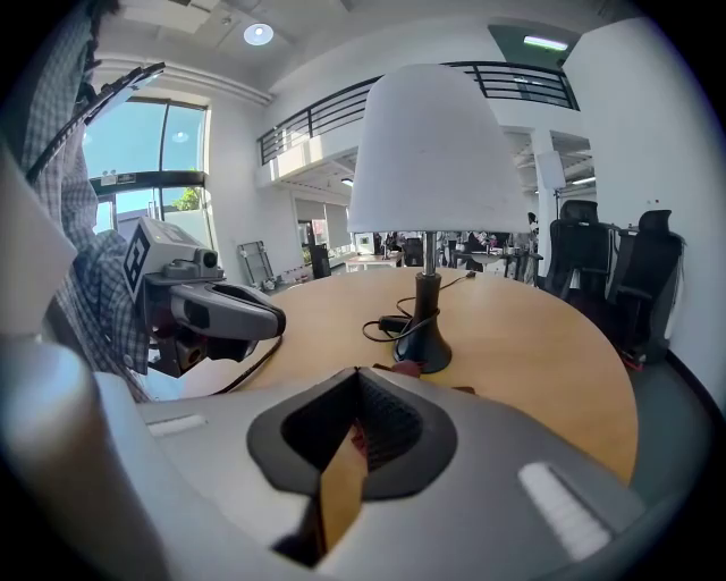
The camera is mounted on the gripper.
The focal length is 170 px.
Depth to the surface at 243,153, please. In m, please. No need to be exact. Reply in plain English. It's 2.6 m away.
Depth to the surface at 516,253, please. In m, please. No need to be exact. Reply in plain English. It's 1.8 m away.
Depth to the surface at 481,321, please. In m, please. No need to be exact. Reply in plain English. It's 0.3 m away.
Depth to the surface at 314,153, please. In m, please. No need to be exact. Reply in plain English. It's 2.4 m away.
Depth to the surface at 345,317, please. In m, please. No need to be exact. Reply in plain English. It's 0.4 m away.
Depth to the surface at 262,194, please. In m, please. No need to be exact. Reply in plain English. It's 3.3 m away.
